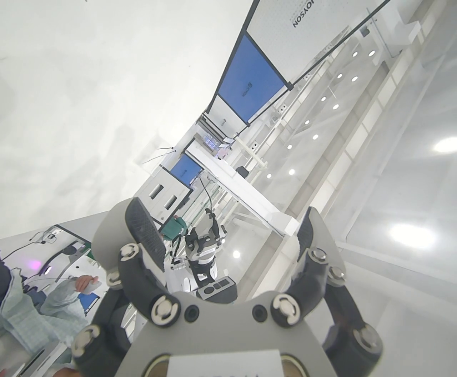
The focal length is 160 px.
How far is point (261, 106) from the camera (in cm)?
264.8
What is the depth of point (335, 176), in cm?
367.6
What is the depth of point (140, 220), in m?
0.102
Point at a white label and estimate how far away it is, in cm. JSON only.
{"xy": [257, 363], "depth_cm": 4.7}
